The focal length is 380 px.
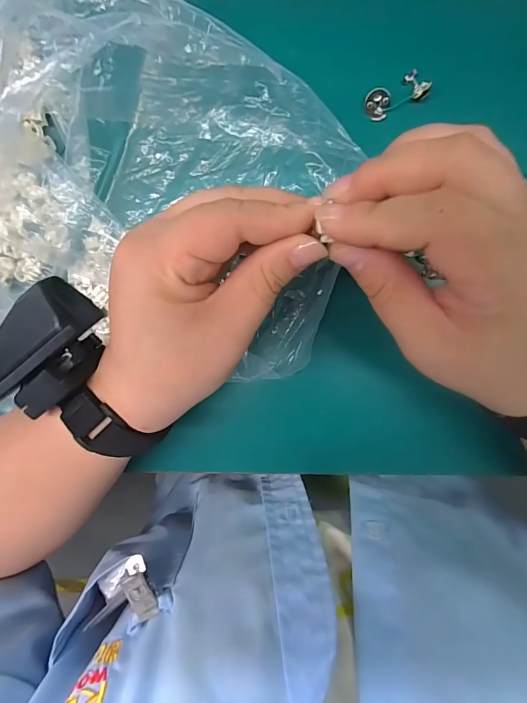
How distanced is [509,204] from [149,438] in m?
0.18

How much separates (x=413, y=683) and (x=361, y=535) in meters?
0.07

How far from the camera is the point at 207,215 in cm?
13.7

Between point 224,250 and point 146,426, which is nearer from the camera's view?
point 224,250

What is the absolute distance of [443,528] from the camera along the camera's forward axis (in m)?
0.23

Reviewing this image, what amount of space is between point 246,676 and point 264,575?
4.2cm

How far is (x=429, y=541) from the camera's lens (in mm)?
212

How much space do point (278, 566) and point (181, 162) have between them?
0.808ft

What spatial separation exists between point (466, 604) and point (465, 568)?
2.0 centimetres

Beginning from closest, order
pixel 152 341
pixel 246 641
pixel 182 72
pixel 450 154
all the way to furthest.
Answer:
pixel 450 154 < pixel 152 341 < pixel 246 641 < pixel 182 72

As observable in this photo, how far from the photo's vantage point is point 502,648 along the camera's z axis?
0.17 m

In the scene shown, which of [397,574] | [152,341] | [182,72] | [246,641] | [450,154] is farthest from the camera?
[182,72]

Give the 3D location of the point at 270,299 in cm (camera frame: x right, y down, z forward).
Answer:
(0.3, -2.2, 15.9)

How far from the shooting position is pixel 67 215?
0.725 ft

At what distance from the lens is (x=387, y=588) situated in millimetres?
192

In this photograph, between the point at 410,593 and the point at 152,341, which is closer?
the point at 152,341

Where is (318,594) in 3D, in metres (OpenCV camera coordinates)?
(0.028, 0.121, 0.189)

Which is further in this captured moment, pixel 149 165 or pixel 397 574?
pixel 149 165

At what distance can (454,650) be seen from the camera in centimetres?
16.8

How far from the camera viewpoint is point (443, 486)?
29.6 cm

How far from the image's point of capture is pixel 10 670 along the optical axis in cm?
19.1

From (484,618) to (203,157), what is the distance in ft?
0.96

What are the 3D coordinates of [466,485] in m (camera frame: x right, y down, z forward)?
(0.165, 0.109, 0.309)
